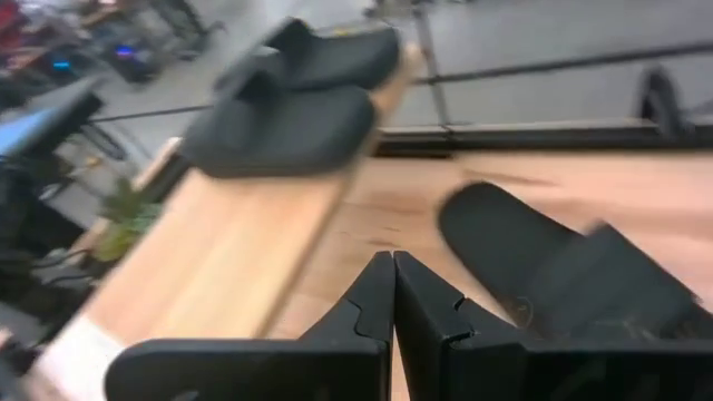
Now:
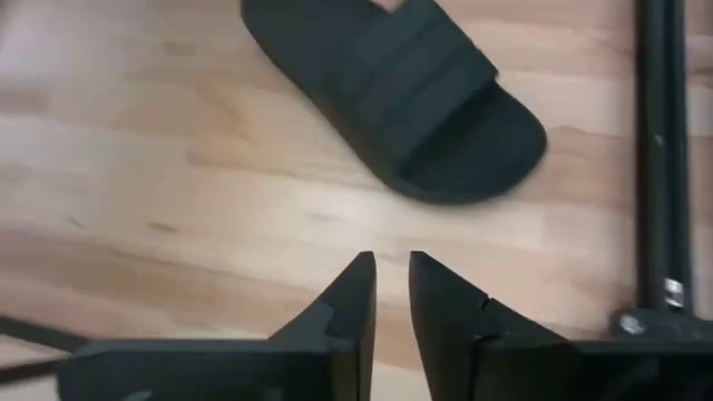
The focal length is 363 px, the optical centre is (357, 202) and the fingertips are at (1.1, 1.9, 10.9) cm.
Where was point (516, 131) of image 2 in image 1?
out of view
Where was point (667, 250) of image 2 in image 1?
out of view
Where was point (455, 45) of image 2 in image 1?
[646, 272]
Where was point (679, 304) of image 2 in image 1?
out of view
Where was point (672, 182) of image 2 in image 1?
out of view
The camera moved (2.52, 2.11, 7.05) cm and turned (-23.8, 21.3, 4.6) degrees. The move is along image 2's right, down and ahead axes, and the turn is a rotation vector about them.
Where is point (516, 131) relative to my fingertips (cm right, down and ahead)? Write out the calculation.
Same point in image 1: out of view, so can't triangulate
Depth by eye ≈ 23.5 cm
Right of the camera = (x - centre x) × depth / focal length = (516 - 357) × 23.5 / 363 = 10.3 cm
Down from the camera = (y - centre y) × depth / focal length = (131 - 202) × 23.5 / 363 = -4.6 cm
Offset = (right, down, depth) - fingertips = (10.3, -4.6, 23.5) - (1.1, 1.9, 10.9) = (9.2, -6.5, 12.6) cm
Between the fingers? no
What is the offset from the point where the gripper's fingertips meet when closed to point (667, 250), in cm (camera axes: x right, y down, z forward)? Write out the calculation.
Same point in image 1: out of view, so can't triangulate
Depth by eye ≈ 21.1 cm
Right of the camera ≈ 18.3 cm
Down from the camera ≈ 2.8 cm
Offset = (right, down, depth) - fingertips = (18.3, 2.8, 21.1) - (1.1, 1.9, 10.9) = (17.2, 0.9, 10.2) cm
Between the fingers? no
